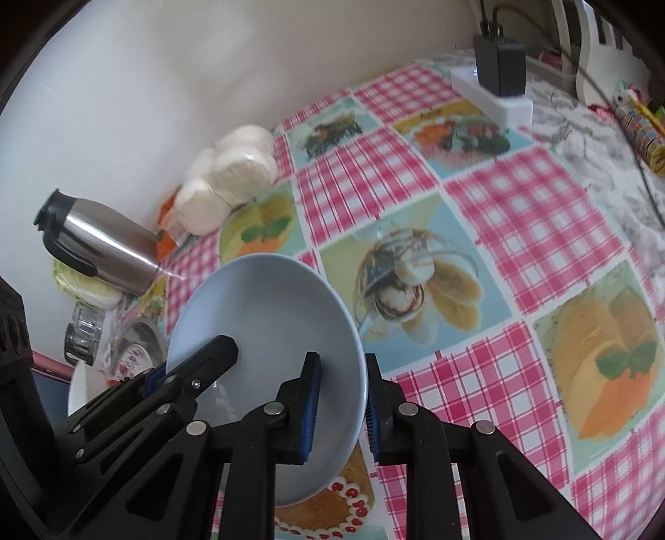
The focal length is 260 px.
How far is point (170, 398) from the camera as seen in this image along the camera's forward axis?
0.089m

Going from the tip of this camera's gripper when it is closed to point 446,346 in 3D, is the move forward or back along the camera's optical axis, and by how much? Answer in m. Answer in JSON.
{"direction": "forward", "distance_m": 0.020}

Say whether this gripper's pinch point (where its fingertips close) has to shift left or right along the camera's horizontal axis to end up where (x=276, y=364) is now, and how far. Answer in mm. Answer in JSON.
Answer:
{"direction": "left", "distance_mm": 33}

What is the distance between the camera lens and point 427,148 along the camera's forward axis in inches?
8.19

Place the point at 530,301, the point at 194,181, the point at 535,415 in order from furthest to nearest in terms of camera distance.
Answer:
the point at 194,181
the point at 530,301
the point at 535,415

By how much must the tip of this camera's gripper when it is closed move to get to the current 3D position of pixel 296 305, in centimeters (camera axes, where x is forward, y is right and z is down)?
(-0.3, -2.1, -3.0)

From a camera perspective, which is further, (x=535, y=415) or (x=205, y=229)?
(x=205, y=229)

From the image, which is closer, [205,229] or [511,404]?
[511,404]

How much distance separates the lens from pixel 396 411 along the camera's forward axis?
2.85 inches

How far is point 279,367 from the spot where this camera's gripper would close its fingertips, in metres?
0.032

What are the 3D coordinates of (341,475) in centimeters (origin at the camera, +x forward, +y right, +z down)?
(14.6, 0.3, 12.8)

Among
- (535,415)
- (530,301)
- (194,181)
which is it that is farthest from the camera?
(194,181)

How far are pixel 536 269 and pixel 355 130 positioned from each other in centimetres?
25.3

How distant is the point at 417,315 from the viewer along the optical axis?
0.165 metres

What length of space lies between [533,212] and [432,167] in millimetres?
97

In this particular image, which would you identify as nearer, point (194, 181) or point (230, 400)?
point (230, 400)

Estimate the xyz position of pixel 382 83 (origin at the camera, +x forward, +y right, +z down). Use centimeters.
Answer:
(28.5, 6.9, -31.6)

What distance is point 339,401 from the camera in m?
0.102

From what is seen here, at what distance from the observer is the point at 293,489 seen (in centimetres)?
8.3

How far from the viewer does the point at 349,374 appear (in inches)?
3.87

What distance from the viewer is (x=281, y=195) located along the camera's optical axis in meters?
0.272

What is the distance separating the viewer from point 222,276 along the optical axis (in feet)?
0.423

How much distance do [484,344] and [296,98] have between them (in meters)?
0.476

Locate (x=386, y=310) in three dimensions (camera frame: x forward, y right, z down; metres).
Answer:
(0.176, 0.034, 0.013)

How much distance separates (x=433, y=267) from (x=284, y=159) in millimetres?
258

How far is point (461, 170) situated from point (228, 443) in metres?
0.240

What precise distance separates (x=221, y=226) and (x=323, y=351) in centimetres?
26.8
